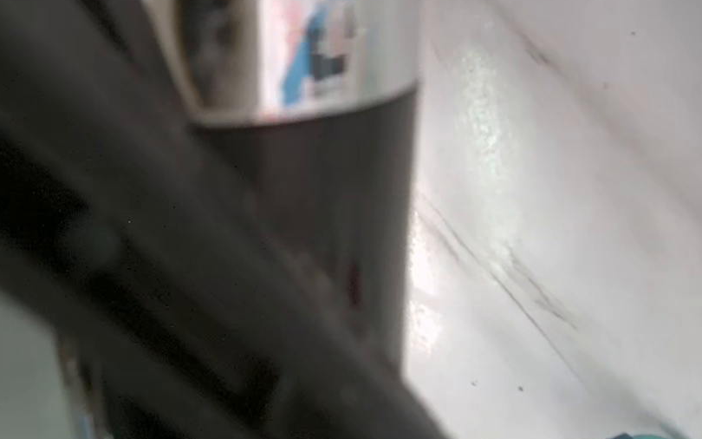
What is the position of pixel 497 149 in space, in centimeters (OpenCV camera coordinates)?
(4.3, -2.0, 19.3)

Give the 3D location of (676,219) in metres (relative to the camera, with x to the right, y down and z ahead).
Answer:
(0.087, 0.000, 0.181)

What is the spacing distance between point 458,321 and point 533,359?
0.026 m

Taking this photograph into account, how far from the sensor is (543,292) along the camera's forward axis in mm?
202

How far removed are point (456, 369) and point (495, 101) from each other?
0.092m

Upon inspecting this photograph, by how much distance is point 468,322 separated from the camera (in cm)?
21.6

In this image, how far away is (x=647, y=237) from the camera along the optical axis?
185mm

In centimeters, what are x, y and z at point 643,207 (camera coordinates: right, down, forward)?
(7.9, -0.3, 18.3)

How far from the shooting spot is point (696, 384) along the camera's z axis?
193mm

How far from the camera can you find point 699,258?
182 millimetres

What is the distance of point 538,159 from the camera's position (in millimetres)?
190

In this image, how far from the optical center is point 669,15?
166 mm

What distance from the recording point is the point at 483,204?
0.658 feet

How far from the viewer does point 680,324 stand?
0.621 ft
